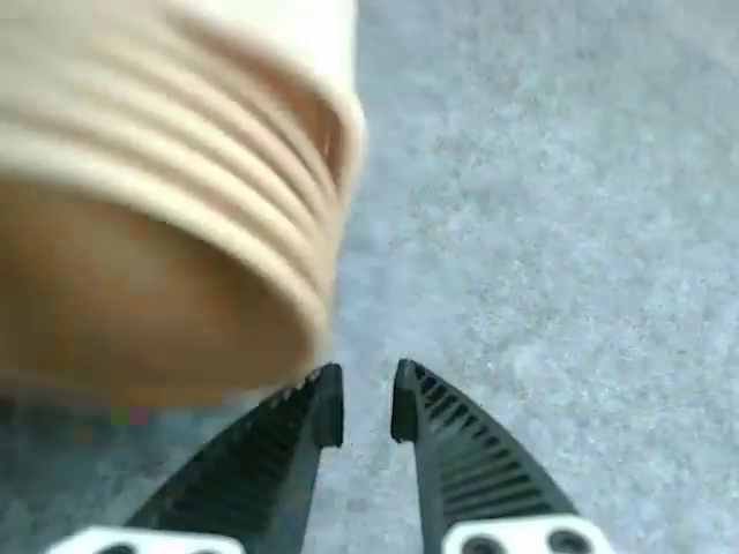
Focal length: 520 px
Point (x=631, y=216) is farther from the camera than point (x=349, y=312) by 6.2 cm.
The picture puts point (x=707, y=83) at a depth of 30.8 cm.
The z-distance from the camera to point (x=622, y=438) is 20.4 cm.
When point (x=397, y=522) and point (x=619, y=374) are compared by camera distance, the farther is point (x=619, y=374).
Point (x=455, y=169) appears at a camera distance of 22.3 cm.
